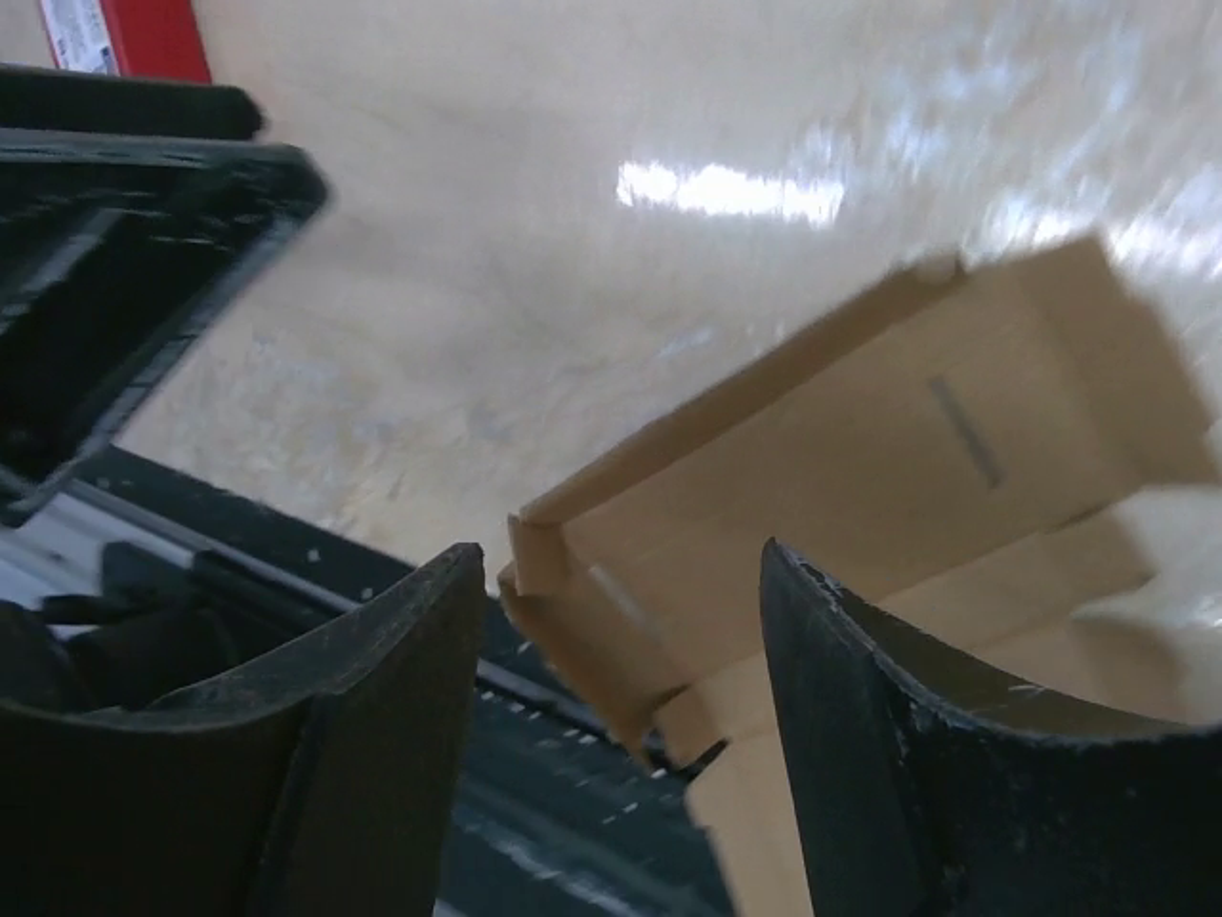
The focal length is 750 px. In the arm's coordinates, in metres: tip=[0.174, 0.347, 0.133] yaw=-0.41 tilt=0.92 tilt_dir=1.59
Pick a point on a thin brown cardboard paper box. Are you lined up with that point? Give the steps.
Thin brown cardboard paper box: at (944, 438)
Spot straight below the gripper: (779, 505)
Offset right in the image ~ 0.048 m
Offset up in the image ~ 0.022 m
Image right, in the arm's axes = (cos(yaw), sin(yaw)) = (cos(-0.41), sin(-0.41)) = (0.917, -0.399)
Image up, in the arm's axes = (-sin(yaw), cos(yaw)) = (0.399, 0.917)
Move = offset right * image right + offset up * image up = 0.048 * (0.917, -0.399) + 0.022 * (0.399, 0.917) = (0.053, 0.001) m
New position = tip + move = (0.174, 0.347) + (0.053, 0.001) = (0.227, 0.348) m
Distance to move = sqrt(0.053**2 + 0.001**2) = 0.053 m
Lined up (within 0.02 m)? 0.053 >= 0.02, so no
